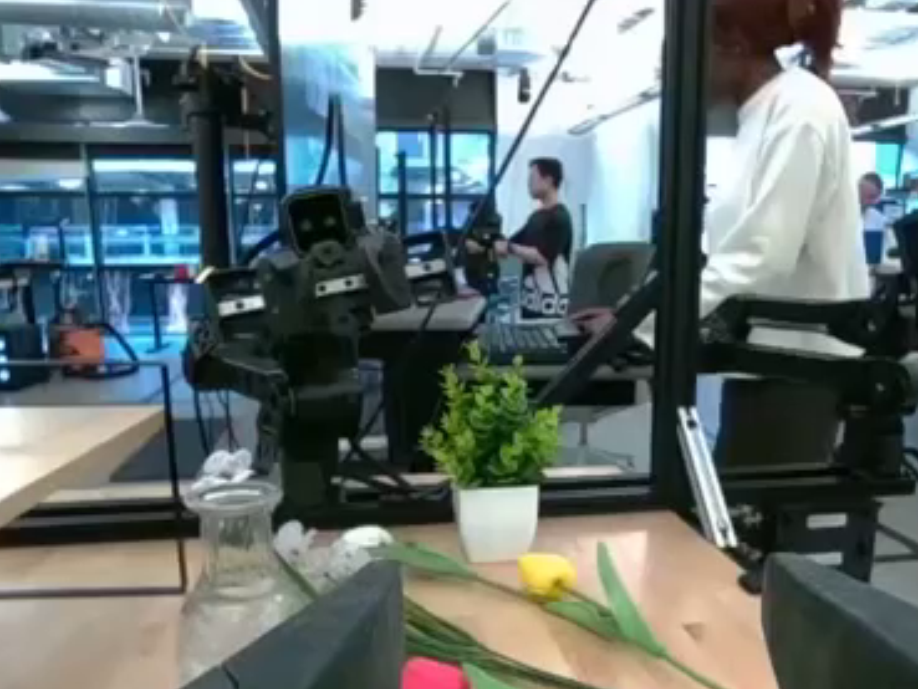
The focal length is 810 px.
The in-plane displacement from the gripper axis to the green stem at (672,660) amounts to 93 millimeters right and 243 millimeters down.
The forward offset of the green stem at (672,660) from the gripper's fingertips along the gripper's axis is 326 millimeters.
